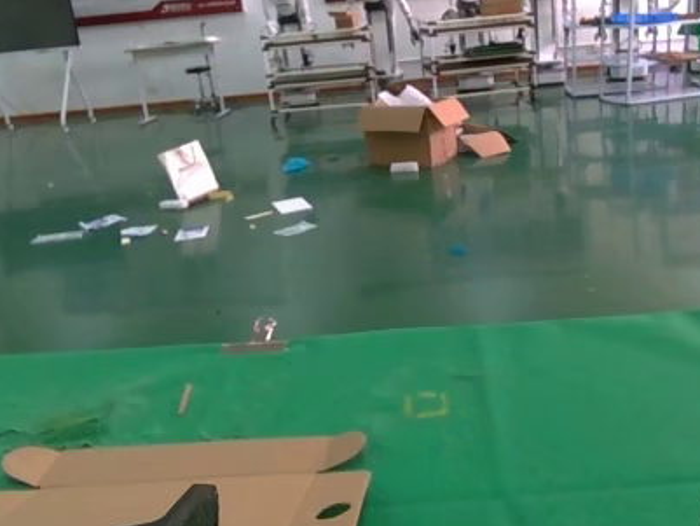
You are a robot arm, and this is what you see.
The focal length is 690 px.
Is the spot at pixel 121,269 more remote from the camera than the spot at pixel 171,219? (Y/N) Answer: N.
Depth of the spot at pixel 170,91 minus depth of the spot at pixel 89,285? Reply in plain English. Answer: My estimate is 3.92 m.
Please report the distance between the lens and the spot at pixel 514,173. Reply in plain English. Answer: I'd say 4.08 m.
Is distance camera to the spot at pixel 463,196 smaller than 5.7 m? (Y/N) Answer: Y.
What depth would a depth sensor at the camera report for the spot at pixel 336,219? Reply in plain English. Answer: About 3.64 m.
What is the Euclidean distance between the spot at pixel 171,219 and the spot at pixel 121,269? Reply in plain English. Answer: Around 0.71 m.
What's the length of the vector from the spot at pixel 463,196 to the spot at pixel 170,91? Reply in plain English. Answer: 4.30 m or so.
